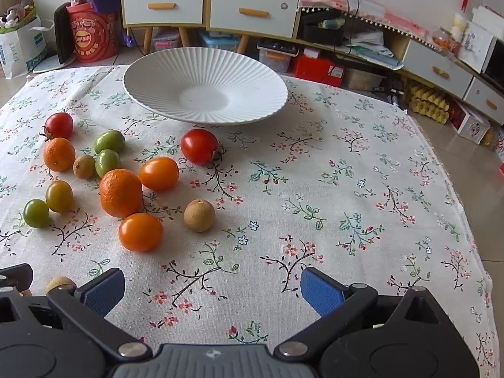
1. What's farther from the viewpoint: the floral cloth located at column 337, row 184 or the white ribbed plate located at column 205, row 85?
white ribbed plate
2. Give me the width of the orange fruit located at column 120, row 186, please. Give it in inches. Leave out the unit.
1.4
3. camera to the green fruit located at column 112, row 140 distance pls
Give it in inches. Leave out the unit.
10.6
